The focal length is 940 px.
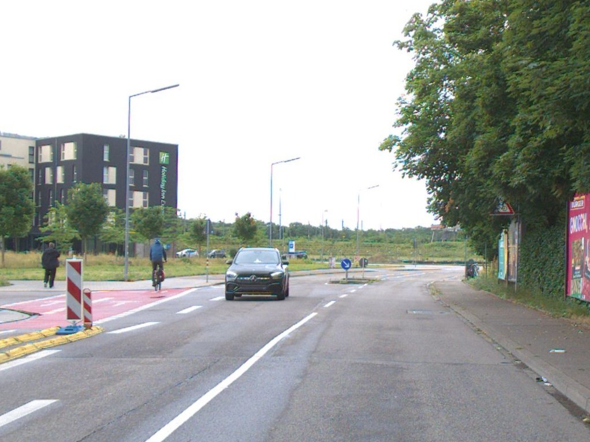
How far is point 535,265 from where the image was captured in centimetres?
2820

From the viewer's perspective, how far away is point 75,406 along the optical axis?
29.8 ft

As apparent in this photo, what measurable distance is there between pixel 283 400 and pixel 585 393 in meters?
3.16

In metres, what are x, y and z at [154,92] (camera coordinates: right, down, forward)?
(-6.56, -5.73, 45.13)

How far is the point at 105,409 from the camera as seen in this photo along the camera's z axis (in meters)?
8.99

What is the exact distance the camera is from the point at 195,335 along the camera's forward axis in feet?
53.6

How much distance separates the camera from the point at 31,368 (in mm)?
12269

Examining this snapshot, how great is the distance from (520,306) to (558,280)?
1.26m

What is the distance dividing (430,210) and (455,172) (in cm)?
151

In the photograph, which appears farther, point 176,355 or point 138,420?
point 176,355

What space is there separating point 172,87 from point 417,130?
19249 mm

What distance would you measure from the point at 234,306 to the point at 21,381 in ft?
48.1

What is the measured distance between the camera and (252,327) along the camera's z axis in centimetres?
1796

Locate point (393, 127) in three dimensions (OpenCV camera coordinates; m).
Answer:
(3.13, -2.83, 29.66)

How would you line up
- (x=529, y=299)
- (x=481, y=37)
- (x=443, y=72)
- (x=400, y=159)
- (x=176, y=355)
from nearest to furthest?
(x=176, y=355)
(x=481, y=37)
(x=529, y=299)
(x=443, y=72)
(x=400, y=159)

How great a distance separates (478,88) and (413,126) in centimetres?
800

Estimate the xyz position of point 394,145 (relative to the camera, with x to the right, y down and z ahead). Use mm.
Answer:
(3033, -2206, 28611)

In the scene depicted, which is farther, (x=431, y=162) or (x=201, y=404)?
(x=431, y=162)

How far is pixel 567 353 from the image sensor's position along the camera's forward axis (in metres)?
13.3

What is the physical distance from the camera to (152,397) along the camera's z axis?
9689 millimetres

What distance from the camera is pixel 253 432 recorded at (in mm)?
7867

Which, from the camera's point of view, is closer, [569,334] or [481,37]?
[569,334]

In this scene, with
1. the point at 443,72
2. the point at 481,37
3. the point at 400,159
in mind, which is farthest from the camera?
the point at 400,159
